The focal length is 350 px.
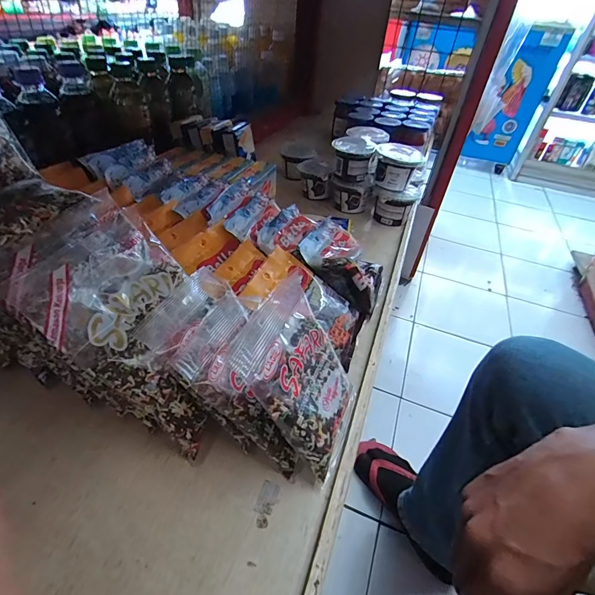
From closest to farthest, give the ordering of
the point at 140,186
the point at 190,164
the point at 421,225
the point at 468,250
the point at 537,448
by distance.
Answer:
1. the point at 537,448
2. the point at 140,186
3. the point at 190,164
4. the point at 421,225
5. the point at 468,250

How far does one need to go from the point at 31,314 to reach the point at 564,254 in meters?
1.823

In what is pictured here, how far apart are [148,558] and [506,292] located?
56.02 inches

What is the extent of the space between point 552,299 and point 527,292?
0.086 meters

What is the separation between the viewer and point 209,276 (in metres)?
0.303

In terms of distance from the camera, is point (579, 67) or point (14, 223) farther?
point (579, 67)

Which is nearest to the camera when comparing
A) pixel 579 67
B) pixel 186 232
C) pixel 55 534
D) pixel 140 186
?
pixel 55 534

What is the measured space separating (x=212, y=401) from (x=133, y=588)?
0.368 ft

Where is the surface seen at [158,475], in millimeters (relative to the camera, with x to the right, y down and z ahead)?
(-102, 129, 260)

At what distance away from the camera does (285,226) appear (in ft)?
1.393

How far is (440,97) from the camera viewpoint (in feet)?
2.966

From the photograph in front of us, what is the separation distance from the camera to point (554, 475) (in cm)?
25.4

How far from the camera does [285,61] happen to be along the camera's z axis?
3.122ft

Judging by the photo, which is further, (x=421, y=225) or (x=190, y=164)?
(x=421, y=225)

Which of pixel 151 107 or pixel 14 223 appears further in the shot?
pixel 151 107

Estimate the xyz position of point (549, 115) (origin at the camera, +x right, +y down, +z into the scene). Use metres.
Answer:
(1.318, -0.953, 1.857)

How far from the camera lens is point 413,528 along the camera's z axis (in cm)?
63.1

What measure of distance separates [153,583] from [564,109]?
2.450 metres

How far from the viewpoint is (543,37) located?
1642 mm

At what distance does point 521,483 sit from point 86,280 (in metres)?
0.341

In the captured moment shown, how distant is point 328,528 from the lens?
23.7cm

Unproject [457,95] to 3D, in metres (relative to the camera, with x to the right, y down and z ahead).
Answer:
(0.468, -0.591, 1.029)

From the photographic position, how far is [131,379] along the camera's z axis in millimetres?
245
